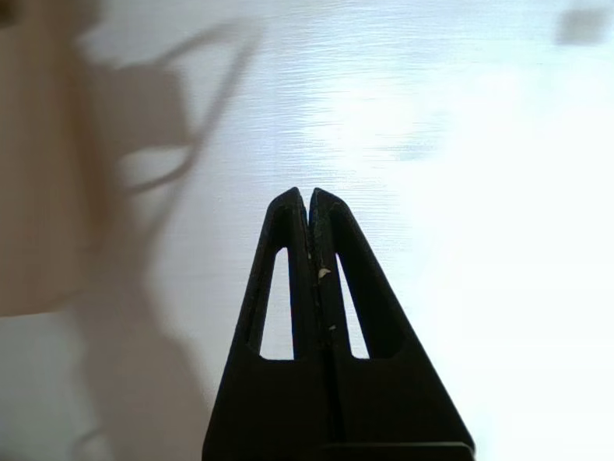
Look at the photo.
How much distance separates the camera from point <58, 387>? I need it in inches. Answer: Around 17.1 in.
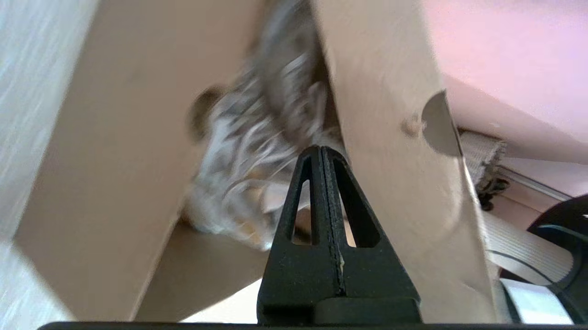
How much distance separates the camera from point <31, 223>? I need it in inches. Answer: Around 8.5 in.
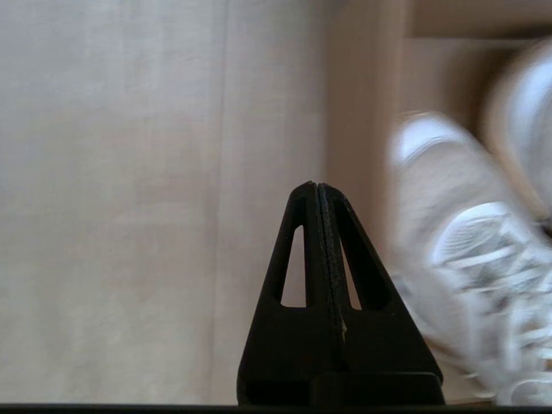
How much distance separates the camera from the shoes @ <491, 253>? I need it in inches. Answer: Around 9.1 in.
